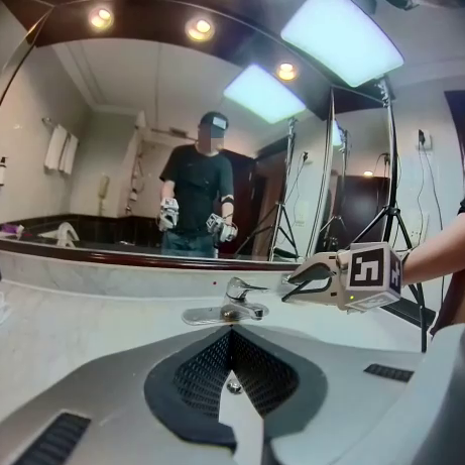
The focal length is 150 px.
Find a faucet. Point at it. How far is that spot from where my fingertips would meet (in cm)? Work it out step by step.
Where the fingertips would meet: pixel (238, 318), depth ≈ 11.0 cm
Faucet: pixel (237, 308), depth ≈ 36.0 cm
Forward = object depth − fingertip depth = 36.0 − 11.0 = 25.0 cm
Right of the fingertips ≈ 1.4 cm
Down from the fingertips ≈ 9.4 cm
Total distance = √(forward² + right² + down²) = √(25.0² + 1.4² + 9.4²) = 26.7 cm
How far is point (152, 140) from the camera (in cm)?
147.3
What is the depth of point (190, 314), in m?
0.38
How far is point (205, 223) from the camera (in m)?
1.06
